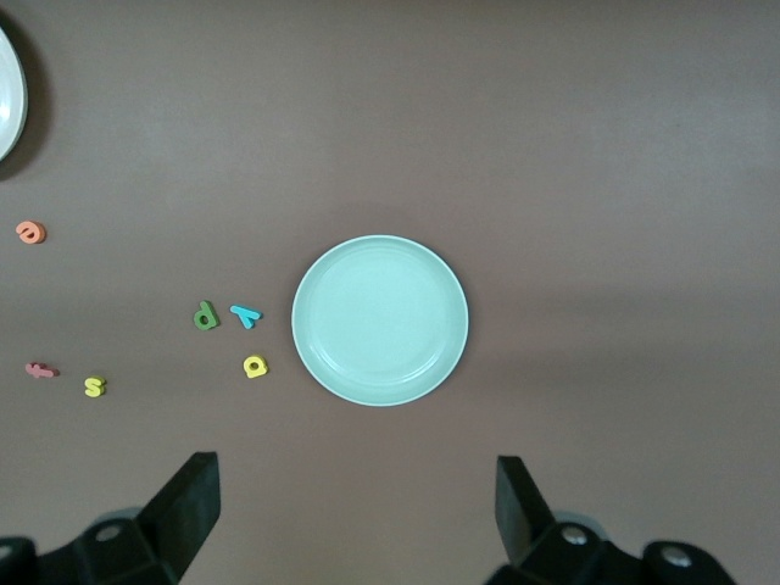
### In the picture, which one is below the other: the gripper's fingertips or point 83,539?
In the picture, point 83,539 is below the gripper's fingertips.

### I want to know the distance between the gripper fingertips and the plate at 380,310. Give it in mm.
Straight-line range from the fingertips to the plate at 380,310: 387 mm.

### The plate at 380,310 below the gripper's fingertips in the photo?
No.

